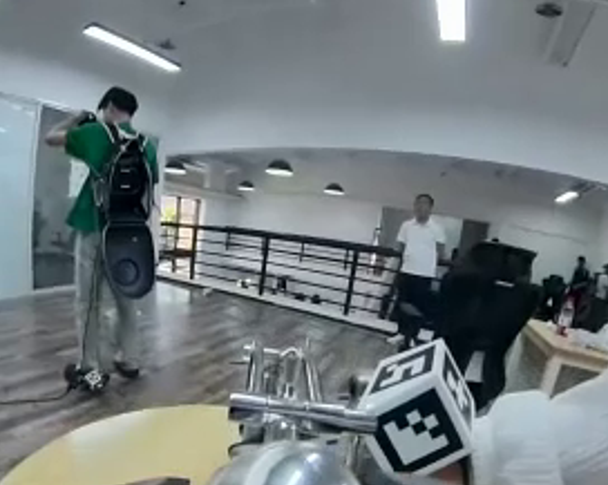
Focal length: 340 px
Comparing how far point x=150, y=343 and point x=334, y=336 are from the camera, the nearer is point x=150, y=343.
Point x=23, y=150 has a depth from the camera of 3.3 m.
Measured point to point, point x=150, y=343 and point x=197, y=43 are 4.1 m apart.
